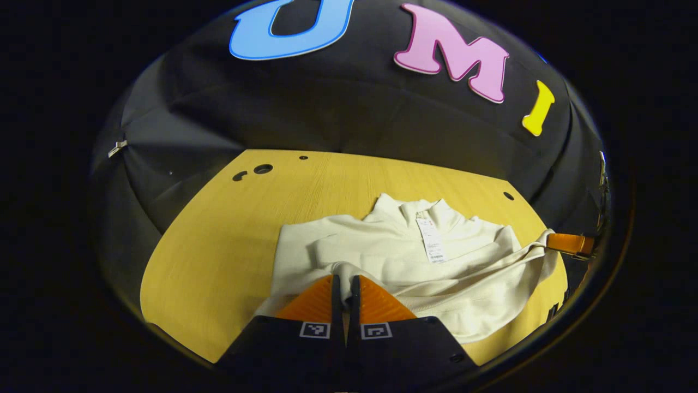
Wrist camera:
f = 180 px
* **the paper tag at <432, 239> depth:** 0.28m
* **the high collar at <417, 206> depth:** 0.34m
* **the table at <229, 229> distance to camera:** 0.26m
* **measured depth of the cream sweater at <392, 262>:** 0.24m
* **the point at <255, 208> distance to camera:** 0.31m
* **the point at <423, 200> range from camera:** 0.36m
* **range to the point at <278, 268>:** 0.21m
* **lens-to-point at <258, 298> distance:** 0.17m
